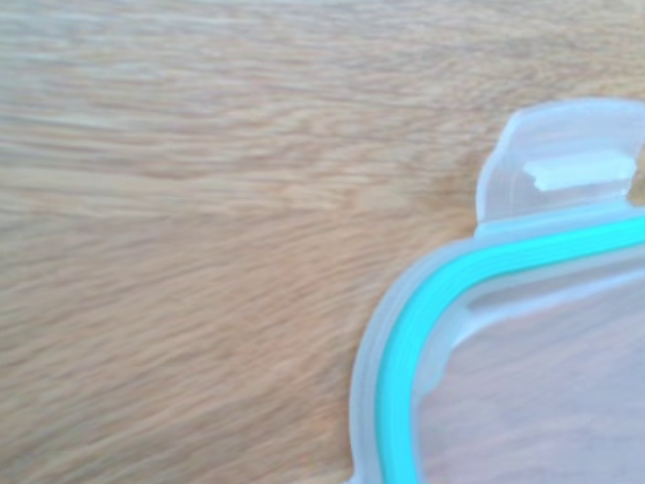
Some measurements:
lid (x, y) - x=565, y=396
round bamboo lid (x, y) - not in the image
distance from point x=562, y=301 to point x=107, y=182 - 11 cm
